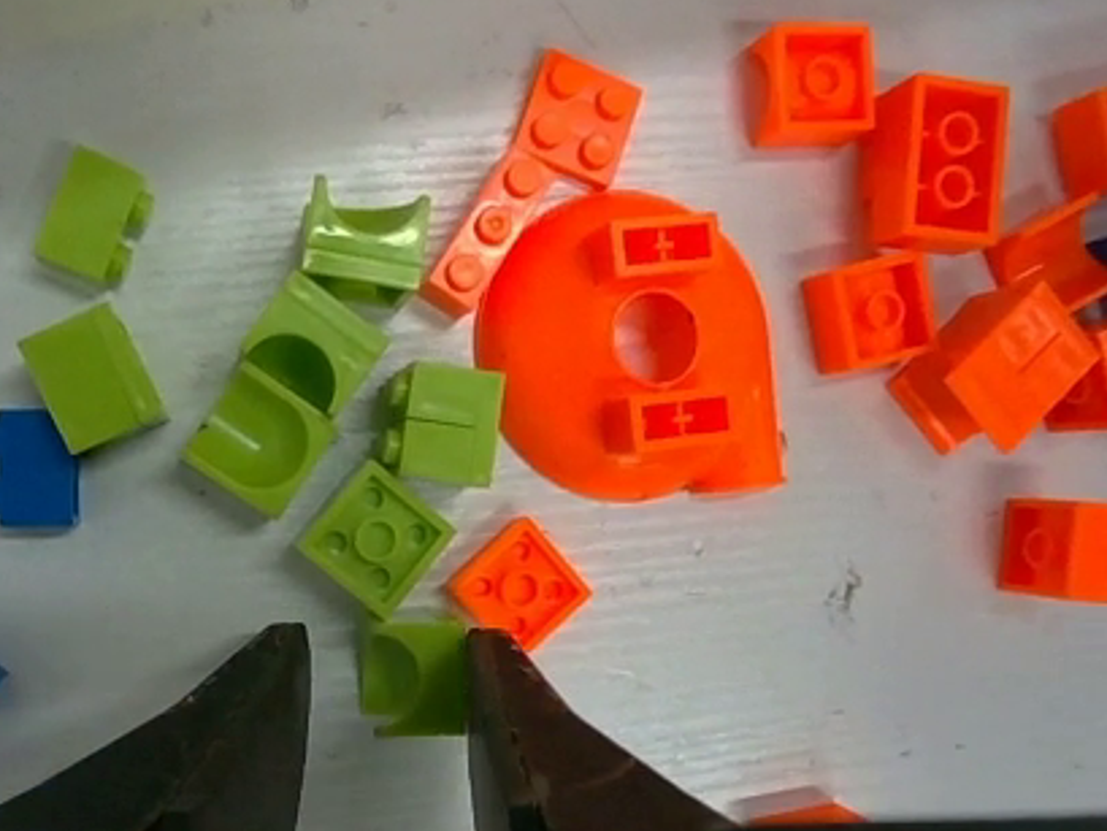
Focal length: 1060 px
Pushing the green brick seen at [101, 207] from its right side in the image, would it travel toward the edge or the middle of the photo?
the edge
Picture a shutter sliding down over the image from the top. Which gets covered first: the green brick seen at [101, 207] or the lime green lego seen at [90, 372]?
the green brick
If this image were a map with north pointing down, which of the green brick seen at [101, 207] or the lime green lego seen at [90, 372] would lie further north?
the lime green lego
